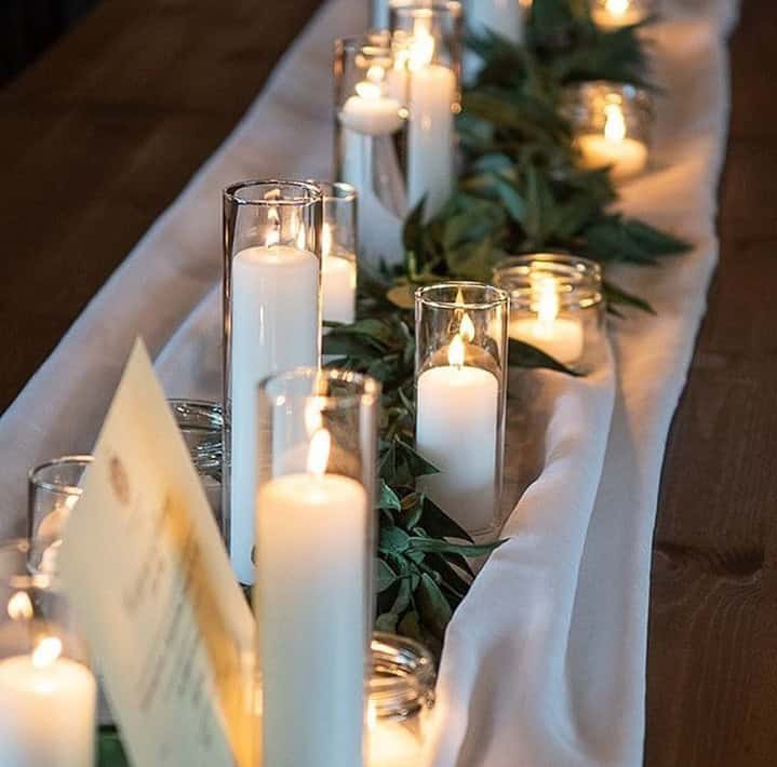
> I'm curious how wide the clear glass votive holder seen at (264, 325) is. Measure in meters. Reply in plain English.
Probably around 0.06 meters.
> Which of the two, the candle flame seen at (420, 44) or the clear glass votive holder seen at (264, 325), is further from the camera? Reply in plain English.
The candle flame is further away.
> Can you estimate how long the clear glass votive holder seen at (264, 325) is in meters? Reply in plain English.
0.23 meters, roughly.
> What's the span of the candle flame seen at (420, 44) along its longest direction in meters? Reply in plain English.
About 0.04 meters.
